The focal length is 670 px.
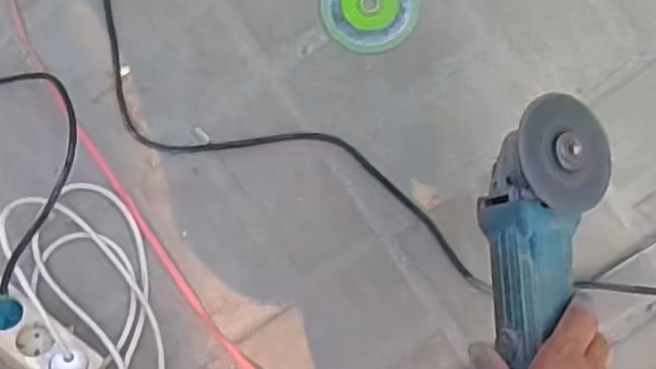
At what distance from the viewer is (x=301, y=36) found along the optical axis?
28.54 inches

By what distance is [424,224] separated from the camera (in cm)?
70.5

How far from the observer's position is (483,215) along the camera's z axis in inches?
22.06

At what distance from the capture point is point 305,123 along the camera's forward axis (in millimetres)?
717

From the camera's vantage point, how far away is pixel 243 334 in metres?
0.730

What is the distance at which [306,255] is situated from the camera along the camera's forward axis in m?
0.730

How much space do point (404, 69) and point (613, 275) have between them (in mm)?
299

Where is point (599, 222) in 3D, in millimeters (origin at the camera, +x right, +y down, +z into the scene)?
(276, 38, 686)

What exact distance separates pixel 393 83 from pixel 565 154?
0.245 metres

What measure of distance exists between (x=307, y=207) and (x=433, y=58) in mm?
208

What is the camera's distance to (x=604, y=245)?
2.223 ft

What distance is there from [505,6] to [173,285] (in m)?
0.463

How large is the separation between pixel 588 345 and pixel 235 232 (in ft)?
1.265

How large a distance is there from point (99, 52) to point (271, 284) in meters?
0.321

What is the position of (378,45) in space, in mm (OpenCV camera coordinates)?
(53, -148, 713)

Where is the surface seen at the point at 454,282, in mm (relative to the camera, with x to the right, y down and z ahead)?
(131, 101, 695)

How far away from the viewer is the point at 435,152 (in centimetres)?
71.0

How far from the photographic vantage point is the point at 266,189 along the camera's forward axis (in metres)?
0.732
